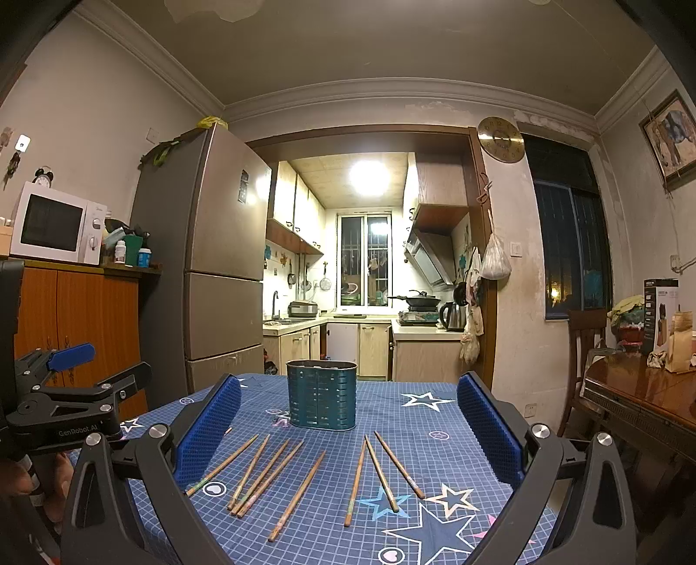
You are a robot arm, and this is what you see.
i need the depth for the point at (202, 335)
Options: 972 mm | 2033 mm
972 mm
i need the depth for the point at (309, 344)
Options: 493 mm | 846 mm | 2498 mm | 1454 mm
2498 mm
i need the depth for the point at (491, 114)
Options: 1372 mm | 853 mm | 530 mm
1372 mm
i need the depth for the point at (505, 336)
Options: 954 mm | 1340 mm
1340 mm
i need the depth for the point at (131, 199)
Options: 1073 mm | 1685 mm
1073 mm
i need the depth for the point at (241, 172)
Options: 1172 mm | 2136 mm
1172 mm
